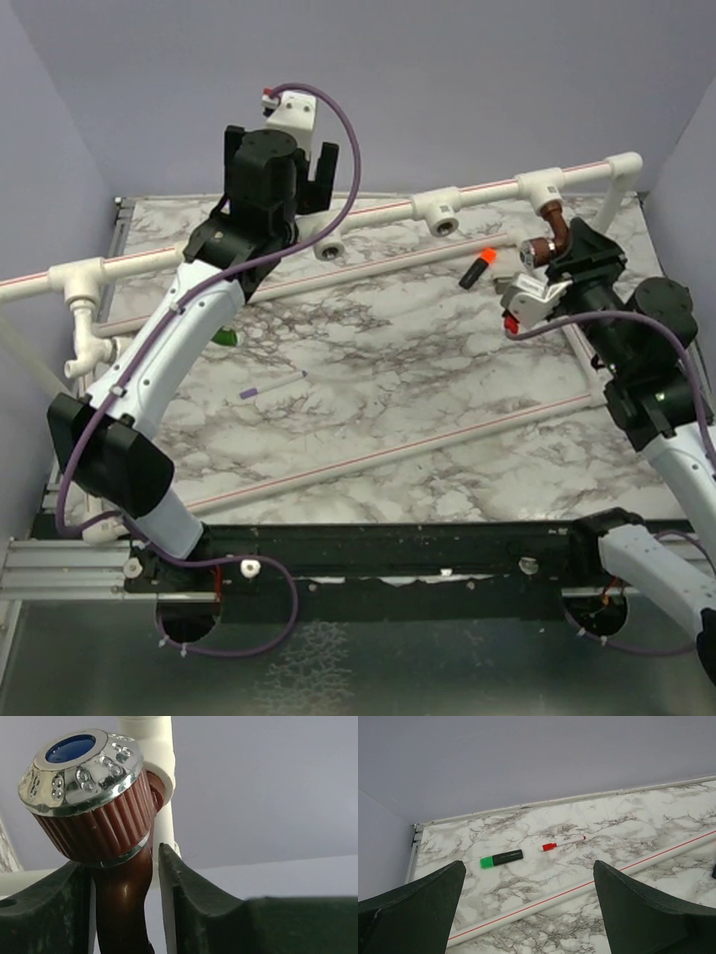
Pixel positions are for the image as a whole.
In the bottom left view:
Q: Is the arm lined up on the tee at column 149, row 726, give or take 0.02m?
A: no
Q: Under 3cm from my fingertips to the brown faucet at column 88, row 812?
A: no
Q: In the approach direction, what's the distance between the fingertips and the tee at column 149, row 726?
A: I'd say 4.6cm.
